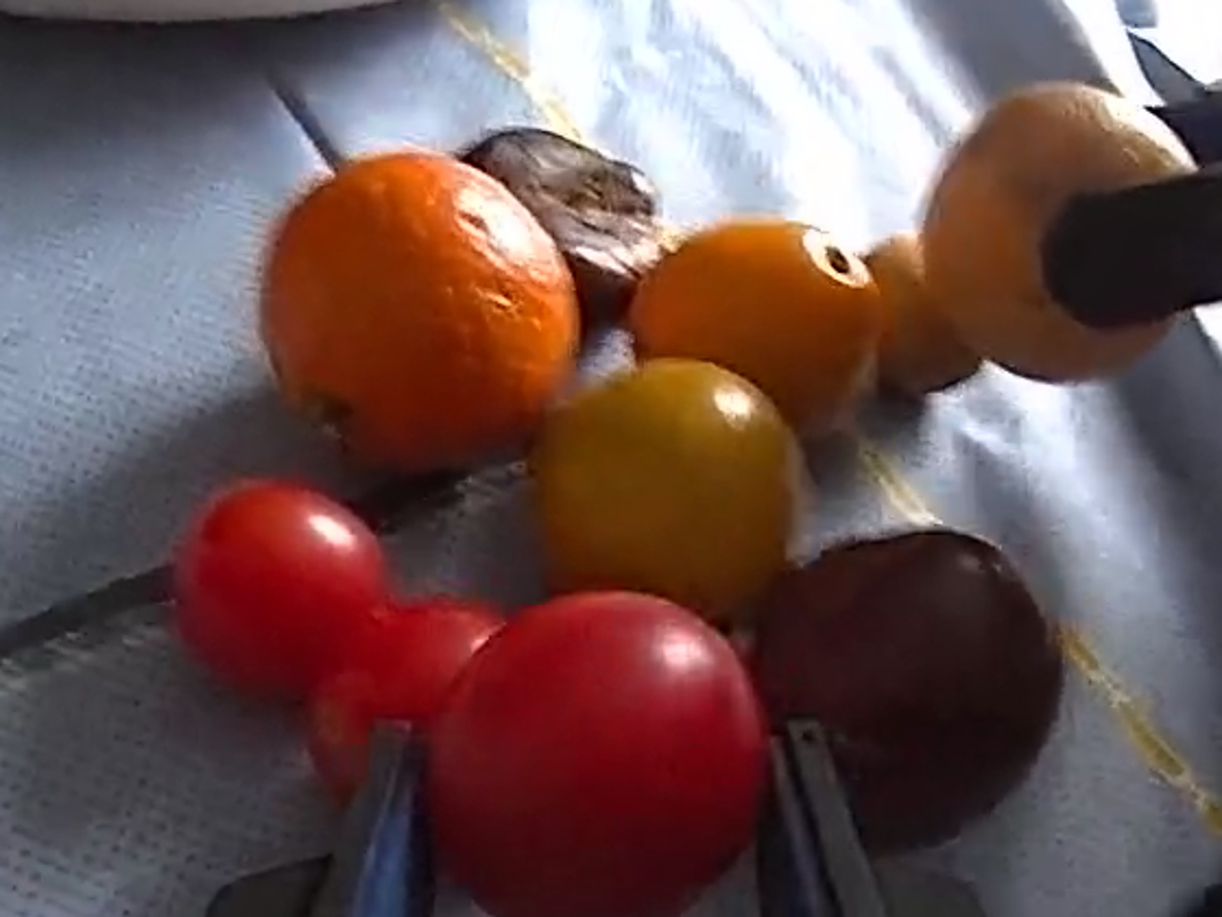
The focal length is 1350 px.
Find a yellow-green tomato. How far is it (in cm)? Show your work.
Location: (664, 485)
Edges: (530, 457), (805, 510)
Span in pixels = √((805 - 530)² + (510 - 457)²) = 280 px
Physical span ≈ 3.7 cm
Distance from the camera = focal length × physical span / span in pixels = 1350 × 3.7 / 280 = 17.8 cm
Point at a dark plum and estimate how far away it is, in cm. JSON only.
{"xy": [906, 680], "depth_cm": 14.7}
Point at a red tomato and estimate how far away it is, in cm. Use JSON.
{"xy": [592, 763], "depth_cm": 10.8}
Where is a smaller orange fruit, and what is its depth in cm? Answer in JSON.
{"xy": [751, 319], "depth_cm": 19.2}
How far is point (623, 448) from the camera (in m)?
0.171
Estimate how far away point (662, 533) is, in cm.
16.8
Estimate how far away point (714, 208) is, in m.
0.260
